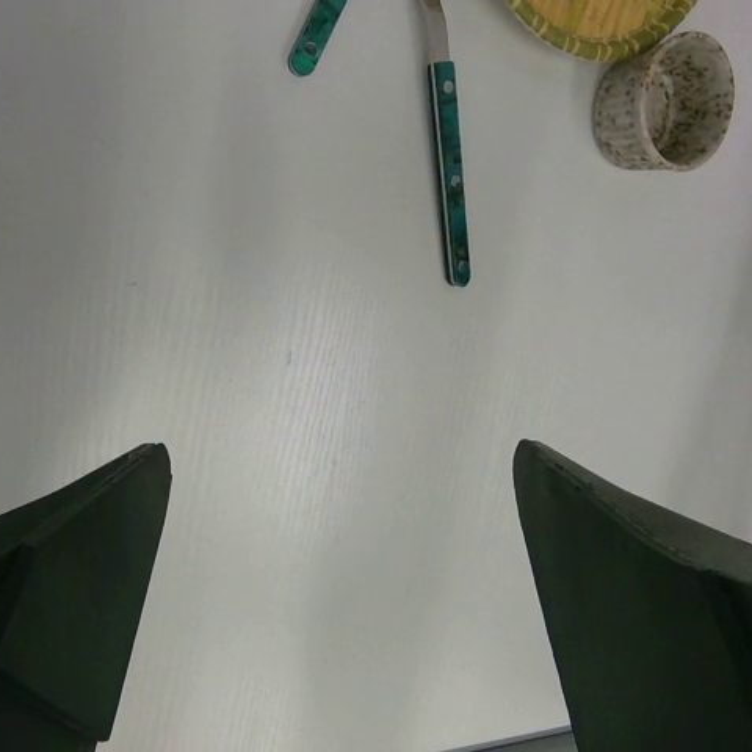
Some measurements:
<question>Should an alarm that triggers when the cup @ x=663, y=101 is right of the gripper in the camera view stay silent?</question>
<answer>No</answer>
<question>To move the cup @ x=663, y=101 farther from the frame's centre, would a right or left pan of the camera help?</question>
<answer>Left</answer>
